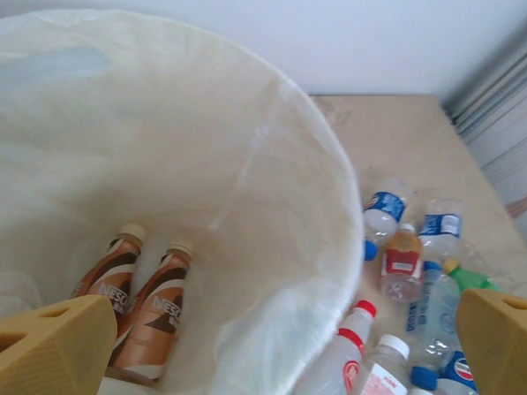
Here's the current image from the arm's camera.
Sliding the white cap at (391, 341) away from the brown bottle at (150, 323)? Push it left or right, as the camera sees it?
Right.
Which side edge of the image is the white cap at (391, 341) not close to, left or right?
Left.
